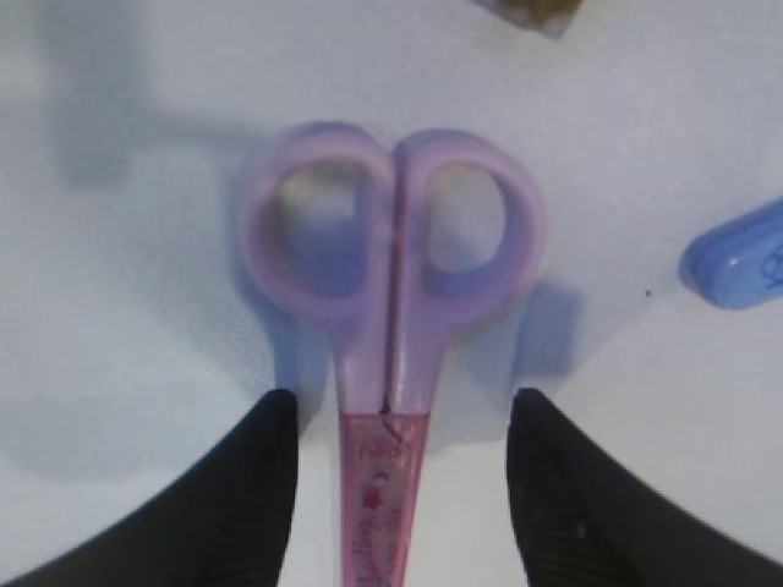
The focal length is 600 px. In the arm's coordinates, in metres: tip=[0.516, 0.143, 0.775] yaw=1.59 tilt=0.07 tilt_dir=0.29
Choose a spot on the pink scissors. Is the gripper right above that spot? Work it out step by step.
Pink scissors: pixel (389, 329)
Spot straight below the gripper: (405, 442)
Gap right in the image ≈ -0.004 m
Gap up in the image ≈ 0.025 m
Image right, in the arm's axes = (cos(yaw), sin(yaw)) = (cos(1.59), sin(1.59)) = (-0.019, 1.000)
Image up, in the arm's axes = (-sin(yaw), cos(yaw)) = (-1.000, -0.019)
Move = gap right * image right + gap up * image up = -0.004 * (-0.019, 1.000) + 0.025 * (-1.000, -0.019) = (-0.025, -0.004) m
Goal = tip + move = (0.516, 0.143) + (-0.025, -0.004) = (0.491, 0.139) m
Distance to move = sqrt((-0.025)^2 + (-0.004)^2) = 0.025 m
Lined up (within 0.02 m)? 0.025 >= 0.02, so no
